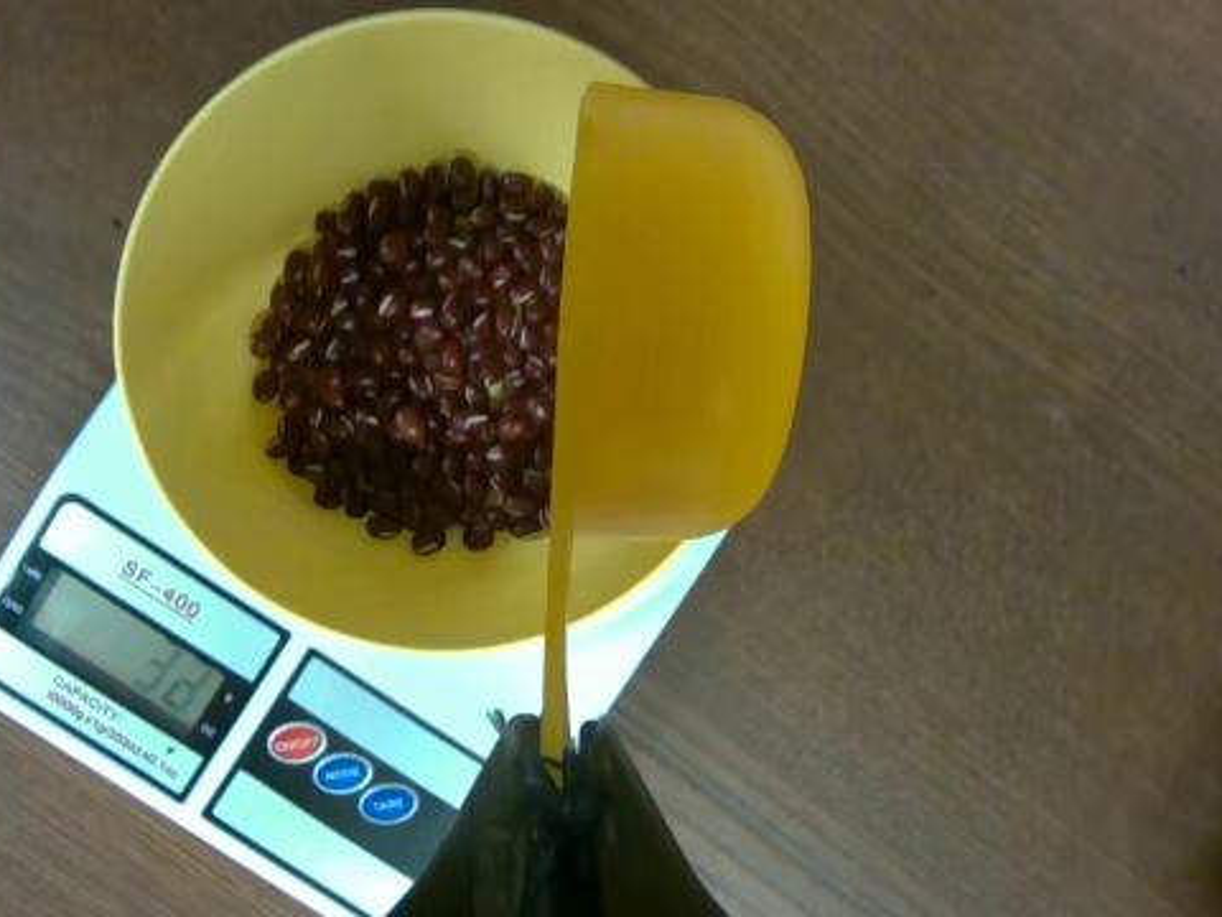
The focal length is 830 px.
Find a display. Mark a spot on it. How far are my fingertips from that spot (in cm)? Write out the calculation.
Where the fingertips would meet: at (569, 761), depth ≈ 9.5 cm
Display: at (82, 622), depth ≈ 21.2 cm
Forward = object depth - fingertip depth = 21.2 - 9.5 = 11.7 cm
Right of the fingertips ≈ -12.6 cm
Down from the fingertips ≈ 0.8 cm
Straight-line distance = √(forward² + right² + down²) = √(11.7² + (-12.6)² + 0.8²) = 17.2 cm
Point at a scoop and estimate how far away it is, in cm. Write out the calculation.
Location: (688, 217)
Edge pixels: (555, 420), (784, 437)
Size in pixels = √((784 - 555)² + (437 - 420)²) = 230 px
True size ≈ 2.8 cm
Distance from the camera = focal length · true size / size in pixels = 830 · 2.8 / 230 = 10.1 cm
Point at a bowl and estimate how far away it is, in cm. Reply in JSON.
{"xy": [400, 90], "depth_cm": 16.7}
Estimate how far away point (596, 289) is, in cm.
9.3
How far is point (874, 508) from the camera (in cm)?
24.3
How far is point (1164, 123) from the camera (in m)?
0.251
